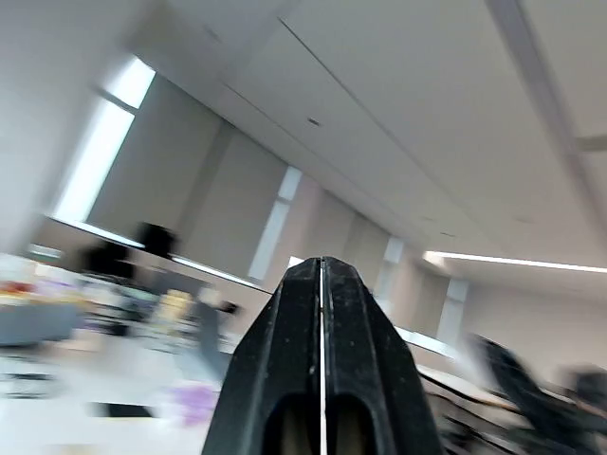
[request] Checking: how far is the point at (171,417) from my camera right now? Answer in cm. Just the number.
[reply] 63.8
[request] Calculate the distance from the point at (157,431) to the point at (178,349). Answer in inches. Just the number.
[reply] 21.5
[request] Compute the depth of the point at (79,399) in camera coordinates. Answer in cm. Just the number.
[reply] 60.0
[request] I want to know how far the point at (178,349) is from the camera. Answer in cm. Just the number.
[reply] 110.7
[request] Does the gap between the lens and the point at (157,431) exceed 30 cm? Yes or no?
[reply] Yes
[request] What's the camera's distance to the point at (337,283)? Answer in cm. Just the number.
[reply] 7.2
